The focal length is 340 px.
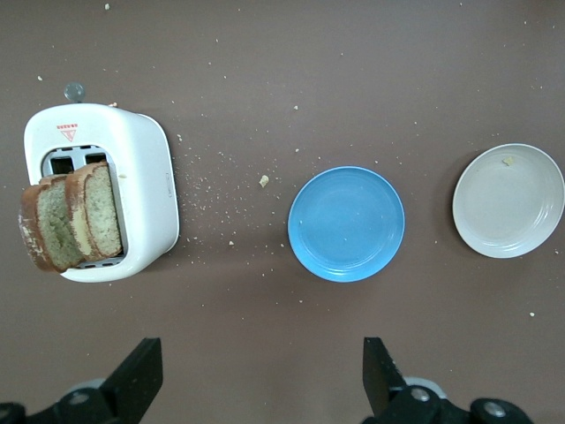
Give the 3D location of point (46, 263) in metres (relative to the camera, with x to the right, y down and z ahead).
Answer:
(-0.257, 0.051, 0.364)

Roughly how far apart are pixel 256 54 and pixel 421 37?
27.1 cm

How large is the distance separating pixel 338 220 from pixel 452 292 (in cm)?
25.7

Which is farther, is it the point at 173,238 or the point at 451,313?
the point at 451,313

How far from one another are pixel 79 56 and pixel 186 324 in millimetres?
481

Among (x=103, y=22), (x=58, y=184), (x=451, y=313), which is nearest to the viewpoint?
(x=58, y=184)

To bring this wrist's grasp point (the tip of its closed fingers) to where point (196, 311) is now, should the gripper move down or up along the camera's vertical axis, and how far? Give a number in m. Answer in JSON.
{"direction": "down", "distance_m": 0.110}

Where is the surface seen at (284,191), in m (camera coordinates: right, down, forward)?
(-0.001, -0.042, 0.586)

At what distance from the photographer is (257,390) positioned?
0.645 meters

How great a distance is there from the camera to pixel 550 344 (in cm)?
65.2

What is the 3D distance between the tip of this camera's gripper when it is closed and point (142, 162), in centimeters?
35.1

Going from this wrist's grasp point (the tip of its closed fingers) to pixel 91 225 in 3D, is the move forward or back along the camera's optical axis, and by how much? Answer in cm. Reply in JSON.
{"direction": "forward", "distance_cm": 20.0}

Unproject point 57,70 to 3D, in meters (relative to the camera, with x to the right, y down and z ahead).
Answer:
(-0.362, -0.232, 0.539)

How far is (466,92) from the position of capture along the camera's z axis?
1.874 feet

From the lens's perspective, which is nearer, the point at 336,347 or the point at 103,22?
the point at 103,22

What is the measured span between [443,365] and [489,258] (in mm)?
223

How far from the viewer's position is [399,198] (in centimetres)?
59.5

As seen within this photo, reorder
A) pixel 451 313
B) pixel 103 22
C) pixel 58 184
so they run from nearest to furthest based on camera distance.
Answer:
1. pixel 58 184
2. pixel 103 22
3. pixel 451 313

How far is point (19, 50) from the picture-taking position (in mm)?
533

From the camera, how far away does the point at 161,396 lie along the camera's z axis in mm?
640

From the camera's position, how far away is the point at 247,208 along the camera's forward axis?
0.588 metres

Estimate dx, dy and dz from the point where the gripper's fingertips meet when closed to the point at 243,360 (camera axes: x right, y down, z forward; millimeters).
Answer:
(-68, 207, 469)

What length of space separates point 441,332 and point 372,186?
0.313 metres

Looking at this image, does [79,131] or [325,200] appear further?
[325,200]

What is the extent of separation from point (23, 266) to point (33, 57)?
34.5cm

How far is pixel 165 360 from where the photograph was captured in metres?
0.628

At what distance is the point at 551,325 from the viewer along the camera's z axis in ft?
2.118
